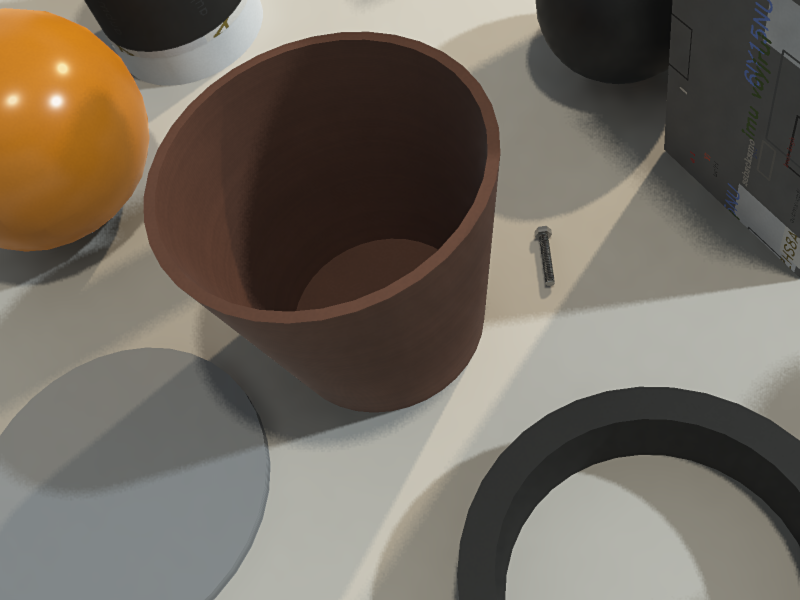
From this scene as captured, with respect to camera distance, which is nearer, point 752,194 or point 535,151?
point 752,194

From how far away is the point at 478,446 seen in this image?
0.264 m

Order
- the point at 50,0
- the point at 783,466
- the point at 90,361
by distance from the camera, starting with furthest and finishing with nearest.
1. the point at 50,0
2. the point at 90,361
3. the point at 783,466

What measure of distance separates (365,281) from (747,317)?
0.115 meters

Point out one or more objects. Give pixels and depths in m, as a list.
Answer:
- bolt (546, 254): 0.288 m

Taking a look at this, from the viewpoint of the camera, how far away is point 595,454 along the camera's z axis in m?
0.248

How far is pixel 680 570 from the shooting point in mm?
235

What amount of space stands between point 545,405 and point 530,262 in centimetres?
4.9

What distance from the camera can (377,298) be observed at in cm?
20.3

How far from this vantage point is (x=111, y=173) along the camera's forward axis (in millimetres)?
300

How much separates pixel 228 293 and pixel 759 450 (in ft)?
0.464

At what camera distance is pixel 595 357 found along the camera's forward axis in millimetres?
270

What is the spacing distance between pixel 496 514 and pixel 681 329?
0.084 metres

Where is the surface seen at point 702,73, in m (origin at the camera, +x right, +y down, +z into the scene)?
(0.084, -0.063, 0.257)

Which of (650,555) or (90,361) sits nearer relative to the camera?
(650,555)

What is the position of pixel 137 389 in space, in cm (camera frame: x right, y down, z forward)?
(-8.3, 2.8, 29.2)

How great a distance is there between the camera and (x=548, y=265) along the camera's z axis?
0.938ft

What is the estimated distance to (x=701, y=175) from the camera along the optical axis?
0.950 feet
